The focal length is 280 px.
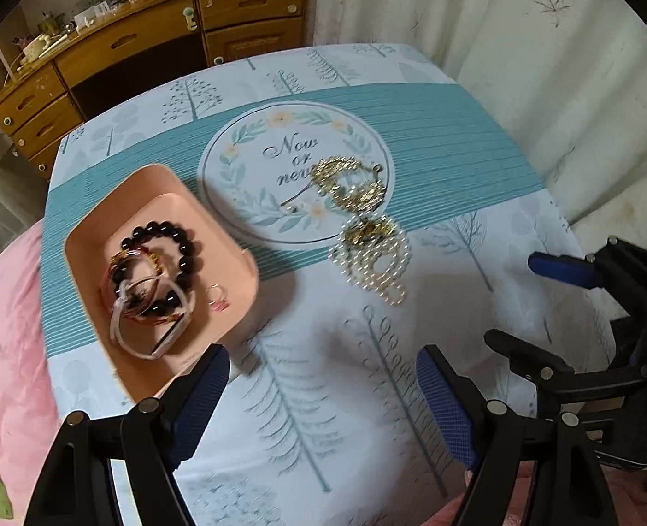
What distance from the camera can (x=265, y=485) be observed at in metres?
0.17

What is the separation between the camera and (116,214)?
22.0 cm

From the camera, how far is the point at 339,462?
181mm

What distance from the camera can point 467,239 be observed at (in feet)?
0.86

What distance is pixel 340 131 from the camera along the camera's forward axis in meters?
0.30

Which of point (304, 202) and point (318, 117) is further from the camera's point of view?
point (318, 117)

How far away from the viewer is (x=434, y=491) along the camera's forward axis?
17.2 centimetres

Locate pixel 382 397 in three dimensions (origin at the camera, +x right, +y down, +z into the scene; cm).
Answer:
(4.7, 10.5, 20.3)

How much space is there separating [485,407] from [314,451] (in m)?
0.16

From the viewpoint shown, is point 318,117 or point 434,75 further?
point 434,75

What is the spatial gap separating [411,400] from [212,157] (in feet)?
1.00

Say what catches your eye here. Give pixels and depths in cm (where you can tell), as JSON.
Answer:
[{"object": "tablecloth", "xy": [312, 377], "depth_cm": 20.5}, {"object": "dark bead bracelet", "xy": [183, 248]}, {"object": "round printed lid", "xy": [248, 160], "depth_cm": 27.5}, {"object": "pink tray", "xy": [91, 257], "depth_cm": 20.9}]

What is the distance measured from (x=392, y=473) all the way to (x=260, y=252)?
0.22 meters

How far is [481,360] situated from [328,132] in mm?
285

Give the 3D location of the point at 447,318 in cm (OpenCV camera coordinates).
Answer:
(11.0, 4.8, 23.1)

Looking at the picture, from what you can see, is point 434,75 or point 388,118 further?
point 434,75

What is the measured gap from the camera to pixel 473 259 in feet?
0.83

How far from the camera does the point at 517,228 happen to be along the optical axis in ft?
0.91
